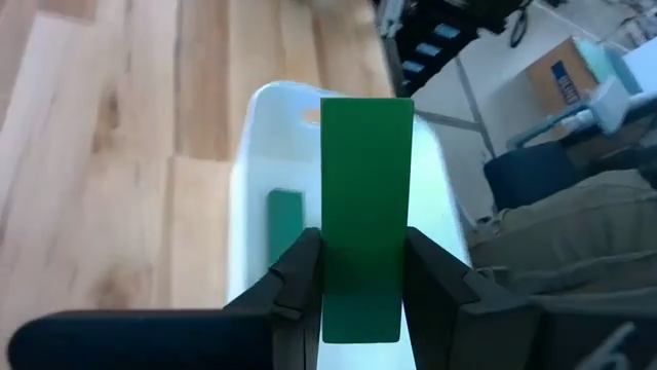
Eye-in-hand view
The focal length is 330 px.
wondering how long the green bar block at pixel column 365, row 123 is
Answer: 0.072 meters
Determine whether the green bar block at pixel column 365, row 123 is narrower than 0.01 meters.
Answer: No
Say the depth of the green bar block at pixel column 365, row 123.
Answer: 0.090 meters
